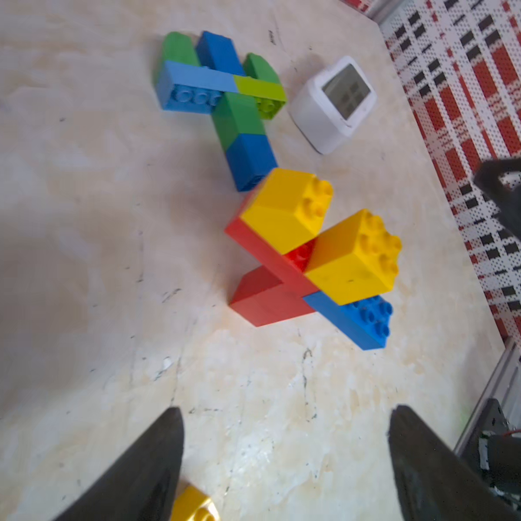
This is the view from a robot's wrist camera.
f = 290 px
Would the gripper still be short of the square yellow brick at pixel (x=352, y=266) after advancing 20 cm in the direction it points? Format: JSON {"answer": false}
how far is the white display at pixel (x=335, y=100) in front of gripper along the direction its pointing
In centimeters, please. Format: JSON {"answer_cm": 32.4}
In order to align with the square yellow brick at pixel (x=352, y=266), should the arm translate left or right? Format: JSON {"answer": "right"}
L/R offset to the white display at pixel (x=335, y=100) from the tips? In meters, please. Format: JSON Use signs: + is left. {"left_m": -0.058}
